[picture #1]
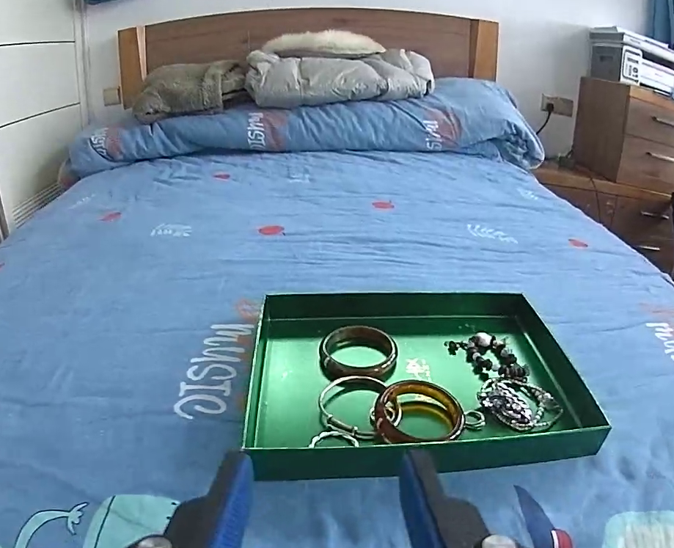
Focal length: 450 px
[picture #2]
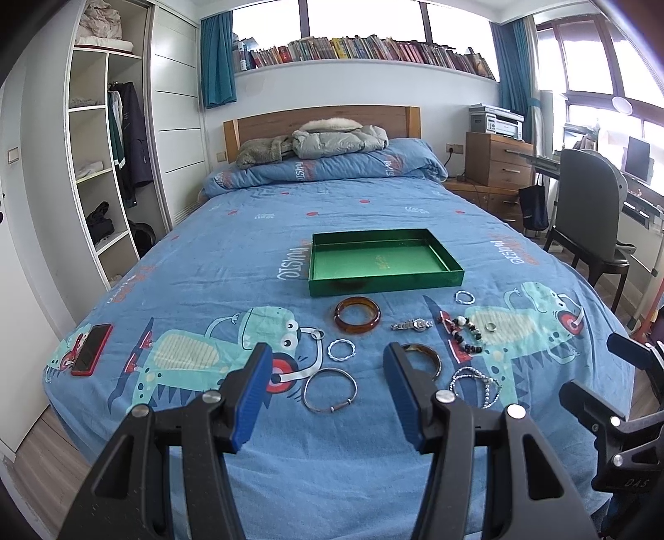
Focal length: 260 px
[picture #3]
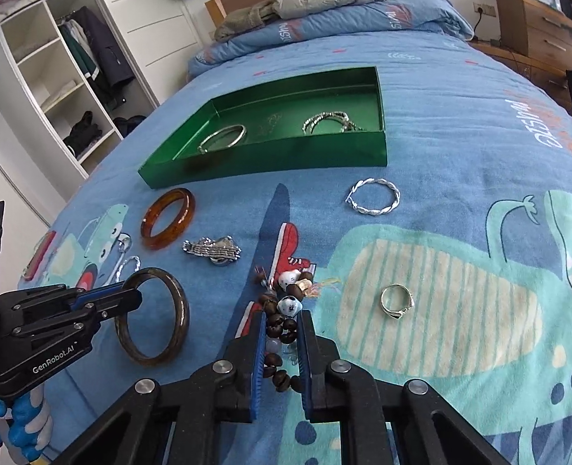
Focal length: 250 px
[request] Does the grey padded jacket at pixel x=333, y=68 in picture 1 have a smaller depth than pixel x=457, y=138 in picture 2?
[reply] Yes
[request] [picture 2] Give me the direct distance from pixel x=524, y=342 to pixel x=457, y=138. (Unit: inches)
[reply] 83.2
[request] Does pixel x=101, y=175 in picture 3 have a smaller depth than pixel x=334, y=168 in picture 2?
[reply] Yes
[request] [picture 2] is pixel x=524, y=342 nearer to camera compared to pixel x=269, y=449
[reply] No
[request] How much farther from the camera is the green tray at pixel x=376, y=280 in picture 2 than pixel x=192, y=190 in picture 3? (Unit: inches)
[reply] 7.0
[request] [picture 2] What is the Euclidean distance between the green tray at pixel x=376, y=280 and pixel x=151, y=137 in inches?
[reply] 63.7
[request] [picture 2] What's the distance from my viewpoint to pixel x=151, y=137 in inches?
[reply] 43.7
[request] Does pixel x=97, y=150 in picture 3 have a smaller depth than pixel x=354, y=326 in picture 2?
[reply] No
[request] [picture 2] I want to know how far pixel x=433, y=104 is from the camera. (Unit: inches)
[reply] 63.7
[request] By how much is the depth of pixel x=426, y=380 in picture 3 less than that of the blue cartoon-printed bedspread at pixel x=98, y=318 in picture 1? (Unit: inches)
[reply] 16.2
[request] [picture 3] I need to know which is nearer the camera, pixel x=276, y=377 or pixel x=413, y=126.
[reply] pixel x=276, y=377
